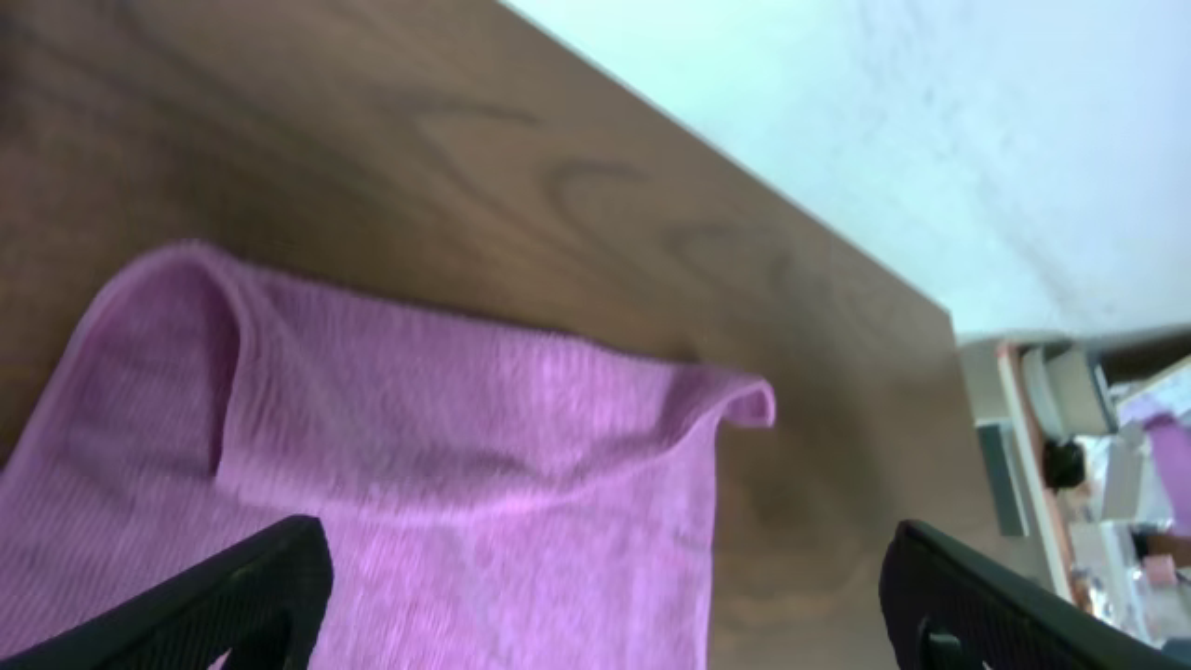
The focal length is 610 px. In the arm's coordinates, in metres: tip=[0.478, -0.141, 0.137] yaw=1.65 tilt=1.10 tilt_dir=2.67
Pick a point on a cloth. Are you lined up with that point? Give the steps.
Cloth: at (494, 453)
Where the gripper would land, going straight down: (263, 565)
Offset right in the image ≈ 0.080 m
Offset up in the image ≈ 0.048 m
Image right, in the arm's axes = (cos(yaw), sin(yaw)) = (cos(1.65), sin(1.65)) = (-0.079, 0.997)
Image up, in the arm's axes = (-sin(yaw), cos(yaw)) = (-0.997, -0.079)
Move = offset right * image right + offset up * image up = 0.080 * (-0.079, 0.997) + 0.048 * (-0.997, -0.079) = (-0.054, 0.076) m
Target = tip + move = (0.478, -0.141) + (-0.054, 0.076) = (0.424, -0.065) m
Distance to move = sqrt((-0.054)^2 + 0.076^2) = 0.093 m
Lined up (within 0.02 m)? 0.093 >= 0.02, so no
